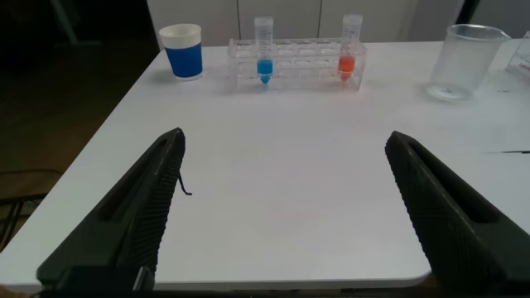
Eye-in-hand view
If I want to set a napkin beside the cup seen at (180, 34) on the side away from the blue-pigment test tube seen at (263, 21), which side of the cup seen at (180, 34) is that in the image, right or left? left
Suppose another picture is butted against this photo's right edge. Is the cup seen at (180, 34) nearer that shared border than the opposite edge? no
